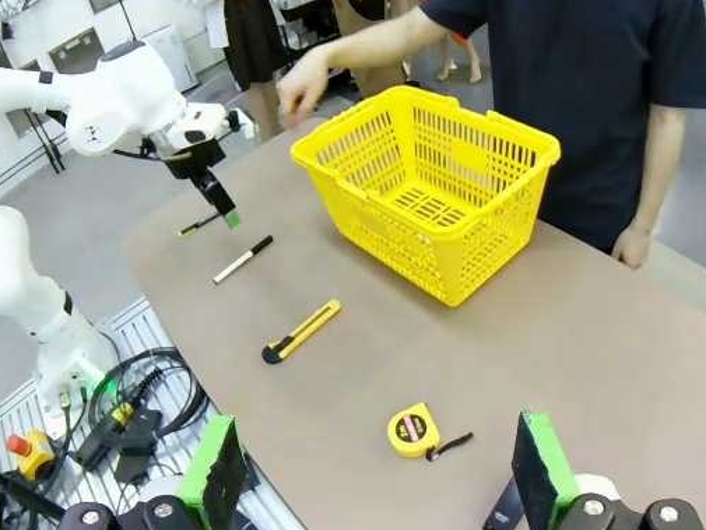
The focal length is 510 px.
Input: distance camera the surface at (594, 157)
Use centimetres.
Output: Roughly 78.0 cm
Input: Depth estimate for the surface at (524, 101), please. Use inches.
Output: Roughly 32.2 in
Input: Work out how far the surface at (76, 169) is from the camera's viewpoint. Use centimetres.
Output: Roughly 357.0 cm
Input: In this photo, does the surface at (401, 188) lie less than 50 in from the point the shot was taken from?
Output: Yep
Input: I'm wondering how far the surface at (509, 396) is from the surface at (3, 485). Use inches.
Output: Roughly 26.4 in
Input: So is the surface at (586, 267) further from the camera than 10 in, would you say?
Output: Yep
